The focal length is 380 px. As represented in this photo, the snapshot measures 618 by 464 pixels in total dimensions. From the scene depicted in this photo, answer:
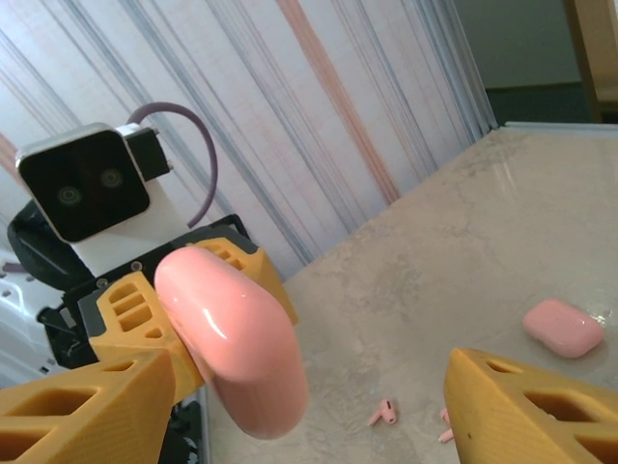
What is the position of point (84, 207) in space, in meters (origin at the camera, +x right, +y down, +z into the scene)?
(-0.096, -0.010, 0.163)

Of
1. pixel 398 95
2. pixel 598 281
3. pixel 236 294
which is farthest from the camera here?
pixel 398 95

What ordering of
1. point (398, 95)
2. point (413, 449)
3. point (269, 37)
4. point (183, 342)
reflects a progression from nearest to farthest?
1. point (183, 342)
2. point (413, 449)
3. point (269, 37)
4. point (398, 95)

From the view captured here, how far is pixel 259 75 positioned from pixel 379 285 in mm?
421

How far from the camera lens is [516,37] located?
2.632 m

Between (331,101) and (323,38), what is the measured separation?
4.40 inches

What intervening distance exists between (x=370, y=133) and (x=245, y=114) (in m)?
0.251

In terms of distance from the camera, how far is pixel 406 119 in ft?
2.544

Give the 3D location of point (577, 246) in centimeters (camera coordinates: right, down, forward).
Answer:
(30.7, 1.9, 42.7)

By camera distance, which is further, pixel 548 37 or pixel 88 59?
pixel 548 37

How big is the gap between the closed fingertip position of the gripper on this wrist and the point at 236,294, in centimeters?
2.5

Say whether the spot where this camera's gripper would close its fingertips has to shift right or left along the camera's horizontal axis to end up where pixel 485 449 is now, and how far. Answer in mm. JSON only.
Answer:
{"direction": "right", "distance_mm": 35}

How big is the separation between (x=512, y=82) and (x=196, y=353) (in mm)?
3427

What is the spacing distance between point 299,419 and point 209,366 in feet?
0.088

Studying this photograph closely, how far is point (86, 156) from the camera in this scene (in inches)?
6.22

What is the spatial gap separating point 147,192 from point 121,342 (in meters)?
0.080

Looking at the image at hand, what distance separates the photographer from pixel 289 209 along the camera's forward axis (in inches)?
29.93

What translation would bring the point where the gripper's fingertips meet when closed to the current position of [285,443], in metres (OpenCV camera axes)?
(-0.025, 0.208, 0.334)

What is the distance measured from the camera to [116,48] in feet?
1.984

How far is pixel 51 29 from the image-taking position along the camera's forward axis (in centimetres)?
57.6

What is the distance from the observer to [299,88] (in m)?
0.701

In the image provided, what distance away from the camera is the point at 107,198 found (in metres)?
0.168

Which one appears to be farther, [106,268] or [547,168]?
[547,168]

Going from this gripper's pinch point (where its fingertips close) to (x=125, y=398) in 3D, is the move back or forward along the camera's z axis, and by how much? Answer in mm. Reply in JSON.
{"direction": "back", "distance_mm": 22}

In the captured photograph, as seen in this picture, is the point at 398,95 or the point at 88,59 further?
the point at 398,95

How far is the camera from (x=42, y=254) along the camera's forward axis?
0.762ft

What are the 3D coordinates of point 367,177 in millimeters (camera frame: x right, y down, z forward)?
(126, -108, 789)
